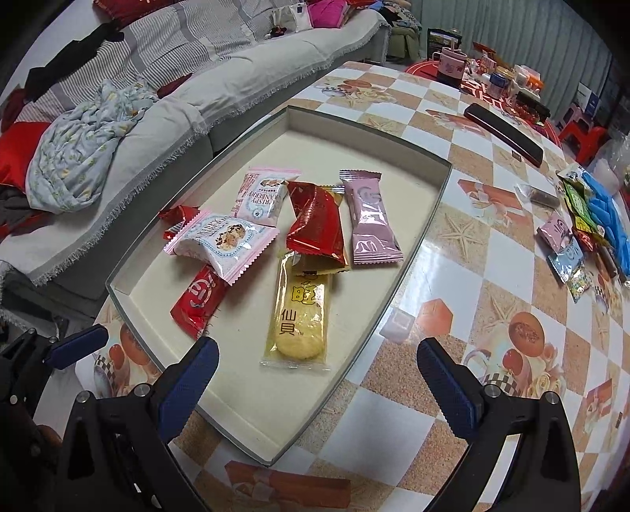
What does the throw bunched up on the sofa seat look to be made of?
Soft fabric
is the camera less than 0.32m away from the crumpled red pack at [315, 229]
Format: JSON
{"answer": true}
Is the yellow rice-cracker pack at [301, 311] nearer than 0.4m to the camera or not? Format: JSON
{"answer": true}
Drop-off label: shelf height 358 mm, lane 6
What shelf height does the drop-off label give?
The label gives a shelf height of 358 mm.
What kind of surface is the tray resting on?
It's on a table with a glossy checked covering in brown and white, printed with food and starfish pictures.
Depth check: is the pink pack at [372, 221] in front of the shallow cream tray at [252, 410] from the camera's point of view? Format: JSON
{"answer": false}
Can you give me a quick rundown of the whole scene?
A shallow cream tray holds a handful of wrapped snacks in red, pink and yellow packaging. More small packets and a blue plastic bag sit off to the right, with a long black object further back. A sofa with a bunched-up throw and red cushions is on the left, and dark gripper fingers show at the bottom.
